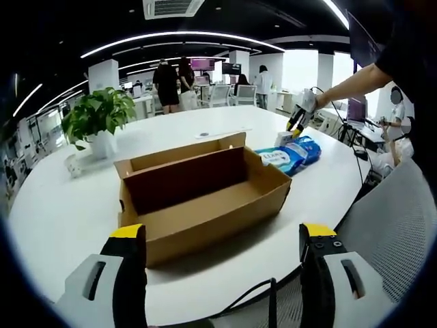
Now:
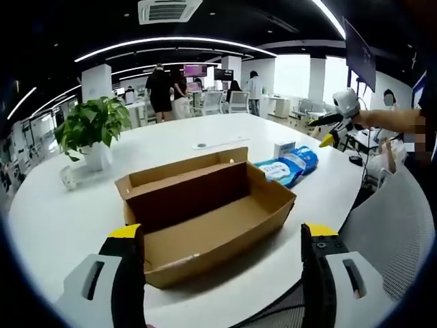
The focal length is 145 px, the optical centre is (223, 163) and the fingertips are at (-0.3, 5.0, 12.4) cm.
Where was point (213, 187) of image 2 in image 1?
[209, 170]
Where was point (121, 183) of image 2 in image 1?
[120, 165]
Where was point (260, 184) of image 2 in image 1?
[257, 169]
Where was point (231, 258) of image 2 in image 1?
[224, 239]
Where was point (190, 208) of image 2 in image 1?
[187, 190]
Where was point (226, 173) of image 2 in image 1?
[222, 157]
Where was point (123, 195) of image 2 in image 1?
[121, 175]
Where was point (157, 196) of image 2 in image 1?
[154, 176]
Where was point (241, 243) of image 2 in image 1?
[234, 224]
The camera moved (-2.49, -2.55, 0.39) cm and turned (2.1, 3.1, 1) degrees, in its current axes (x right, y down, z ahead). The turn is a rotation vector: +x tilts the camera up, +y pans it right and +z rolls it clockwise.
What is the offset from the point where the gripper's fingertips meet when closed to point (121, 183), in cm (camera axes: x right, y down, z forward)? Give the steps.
Match in image 1: (120, 165)
Lens distortion: noticeable, but triangulation still works here
Corrected for the turn = (120, 165) rotated by (-2.1, -3.1, -1) degrees = (108, 172)
Parallax in x = 108 − 121 = -13 px
Pixels from centre = 108 − 223 = -115 px
Depth = (focal length × move right − pixels from centre × move ahead) ÷ parallax = (145 × (-2.49) − (-115) × 0.39) ÷ (-13) = (-361.05 − (-44.85)) ÷ (-13) = -316.2 ÷ (-13) = 24.3 cm
Right of the camera ≈ -21.3 cm
Down from the camera ≈ 4.2 cm
From the fingertips = (right, down, depth) − fingertips = (-21.3, 4.2, 24.3) − (-0.3, 5.0, 12.4) = (-21.0, -0.8, 11.9) cm
Between the fingers? no
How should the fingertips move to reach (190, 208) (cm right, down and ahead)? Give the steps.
Match in image 1: (187, 190)
Lens distortion: small
Corrected for the turn = (187, 190) rotated by (-2.1, -3.1, -1) degrees = (179, 197)
Parallax in x = 179 − 190 = -11 px
Pixels from centre = 179 − 223 = -44 px
Depth = (focal length × move right − pixels from centre × move ahead) ÷ parallax = (145 × (-2.49) − (-44) × 0.39) ÷ (-11) = (-361.05 − (-17.16)) ÷ (-11) = -343.89 ÷ (-11) = 31.3 cm
Right of the camera ≈ -7.5 cm
Down from the camera ≈ 10.4 cm
From the fingertips = (right, down, depth) − fingertips = (-7.5, 10.4, 31.3) − (-0.3, 5.0, 12.4) = (-7.2, 5.4, 18.9) cm
Between the fingers? no
